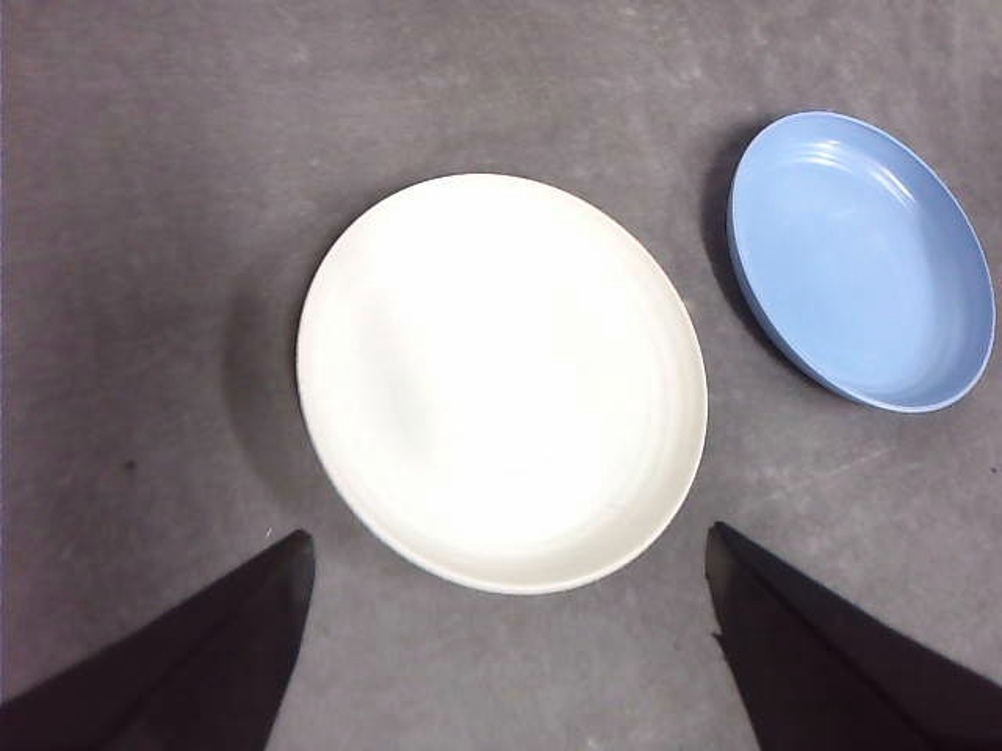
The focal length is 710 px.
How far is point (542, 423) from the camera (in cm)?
35.1
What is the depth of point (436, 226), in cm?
35.4
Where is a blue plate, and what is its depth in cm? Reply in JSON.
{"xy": [863, 258], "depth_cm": 46.8}
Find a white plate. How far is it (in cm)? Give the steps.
Pixel: (503, 382)
Edge pixels: (347, 228), (657, 538)
Span in pixels = sqrt((657 - 347)^2 + (538 - 228)^2) = 438 px
Physical span ≈ 20.1 cm
Distance = focal length * physical span / span in pixels = 710 * 20.1 / 438 = 32.6 cm
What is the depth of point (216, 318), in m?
0.318
